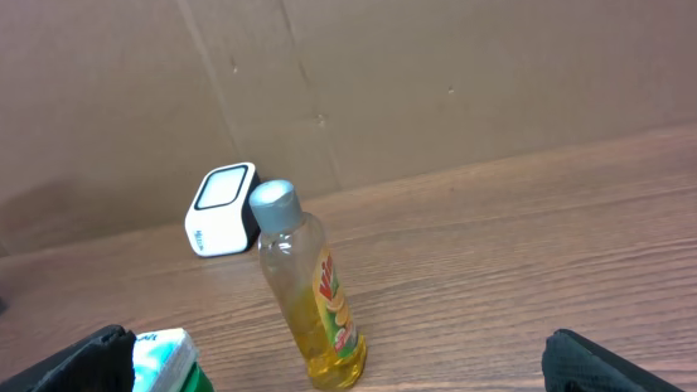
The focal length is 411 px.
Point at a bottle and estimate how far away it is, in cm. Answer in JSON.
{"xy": [312, 287], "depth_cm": 28.0}
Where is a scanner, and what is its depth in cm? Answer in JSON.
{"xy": [222, 209], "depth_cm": 55.1}
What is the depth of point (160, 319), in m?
0.471
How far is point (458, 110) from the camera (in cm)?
57.8
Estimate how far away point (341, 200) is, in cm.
62.3
